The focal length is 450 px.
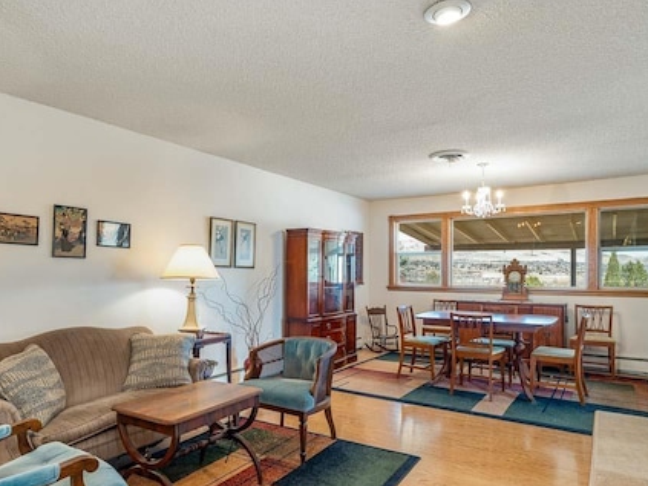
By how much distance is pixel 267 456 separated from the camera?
10.0 ft

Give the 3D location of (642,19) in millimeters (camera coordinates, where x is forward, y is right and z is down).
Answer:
(2273, 1528, -1065)

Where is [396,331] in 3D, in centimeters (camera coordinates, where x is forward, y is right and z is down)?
(743, 120, 150)

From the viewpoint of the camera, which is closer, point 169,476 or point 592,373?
point 169,476

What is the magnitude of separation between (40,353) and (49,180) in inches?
52.1

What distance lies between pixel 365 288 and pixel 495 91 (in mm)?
4900

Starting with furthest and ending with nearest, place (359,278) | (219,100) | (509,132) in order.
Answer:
(359,278) → (509,132) → (219,100)

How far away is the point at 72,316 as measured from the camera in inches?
134

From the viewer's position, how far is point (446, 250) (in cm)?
711

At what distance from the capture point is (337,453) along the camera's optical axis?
123 inches

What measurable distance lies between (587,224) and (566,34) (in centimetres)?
440

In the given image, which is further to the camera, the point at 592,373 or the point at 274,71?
the point at 592,373

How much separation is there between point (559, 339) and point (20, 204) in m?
6.07

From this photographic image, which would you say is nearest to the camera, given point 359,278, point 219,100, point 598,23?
point 598,23

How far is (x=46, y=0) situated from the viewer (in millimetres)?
2089

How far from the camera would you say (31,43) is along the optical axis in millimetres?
2467

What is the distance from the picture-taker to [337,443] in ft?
10.8

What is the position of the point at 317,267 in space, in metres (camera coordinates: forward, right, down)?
(5.72, -0.08, 0.33)

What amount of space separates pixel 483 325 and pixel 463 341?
0.28 meters

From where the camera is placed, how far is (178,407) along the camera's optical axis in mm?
2439

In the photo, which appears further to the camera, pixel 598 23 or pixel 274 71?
pixel 274 71

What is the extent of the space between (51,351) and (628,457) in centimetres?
390

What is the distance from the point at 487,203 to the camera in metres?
5.10
